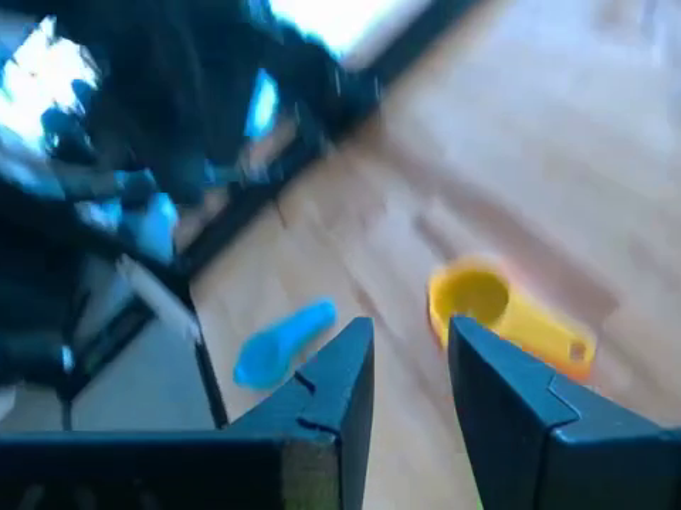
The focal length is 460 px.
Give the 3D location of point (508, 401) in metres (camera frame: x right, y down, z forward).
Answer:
(0.026, 0.023, 0.069)

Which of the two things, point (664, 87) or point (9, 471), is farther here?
point (664, 87)

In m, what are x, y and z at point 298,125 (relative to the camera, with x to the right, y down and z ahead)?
(-0.062, -0.198, 0.708)

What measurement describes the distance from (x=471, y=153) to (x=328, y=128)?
0.821 ft

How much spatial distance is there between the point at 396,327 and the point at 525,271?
0.144 m

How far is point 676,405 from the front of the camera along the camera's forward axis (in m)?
0.314

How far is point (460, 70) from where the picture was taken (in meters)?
0.609

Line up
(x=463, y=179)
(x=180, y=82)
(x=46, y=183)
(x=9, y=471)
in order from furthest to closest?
(x=46, y=183), (x=463, y=179), (x=180, y=82), (x=9, y=471)

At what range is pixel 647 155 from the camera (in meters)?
0.408

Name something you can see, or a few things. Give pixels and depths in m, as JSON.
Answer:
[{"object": "yellow cup", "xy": [505, 318], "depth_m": 0.352}]

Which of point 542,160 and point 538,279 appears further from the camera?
point 542,160

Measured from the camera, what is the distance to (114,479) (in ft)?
0.118

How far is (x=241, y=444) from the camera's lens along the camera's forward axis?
35 millimetres

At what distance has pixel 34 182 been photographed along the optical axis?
0.570 m

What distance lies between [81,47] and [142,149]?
50 millimetres

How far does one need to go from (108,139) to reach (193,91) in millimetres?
53

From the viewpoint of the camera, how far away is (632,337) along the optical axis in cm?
35.0

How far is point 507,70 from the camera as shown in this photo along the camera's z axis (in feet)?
1.834
